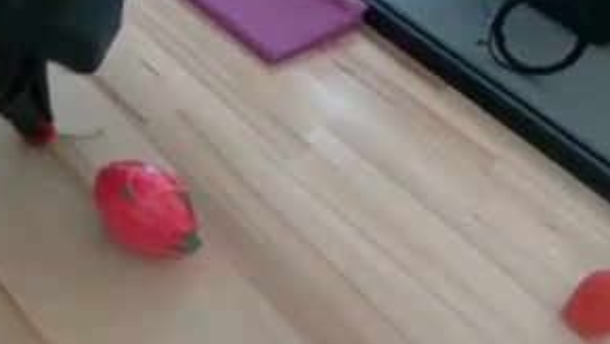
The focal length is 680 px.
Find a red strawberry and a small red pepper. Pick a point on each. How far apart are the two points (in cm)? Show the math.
Red strawberry: at (139, 196), depth: about 37.8 cm
Small red pepper: at (606, 305), depth: about 42.0 cm
Gap across the image: about 28.7 cm
Depth gap = 42.0 - 37.8 = 4.2 cm
Straight-line distance = sqrt(gap across the image^2 + depth gap^2) = sqrt(28.7^2 + 4.2^2) = 29.0 cm
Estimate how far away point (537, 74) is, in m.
2.19
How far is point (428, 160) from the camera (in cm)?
51.0
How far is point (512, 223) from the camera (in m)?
0.49
